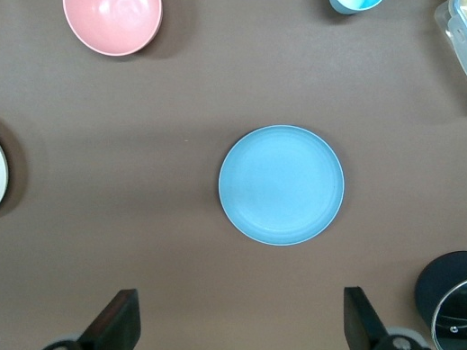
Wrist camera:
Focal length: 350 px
| line length the blue plate @ x=280, y=175 to the pink bowl @ x=112, y=0 | 36.7 centimetres |
| true width of the blue plate @ x=280, y=175 | 20.4 centimetres |
| sensor-to-blue plate @ x=280, y=175 distance | 57.3 centimetres |
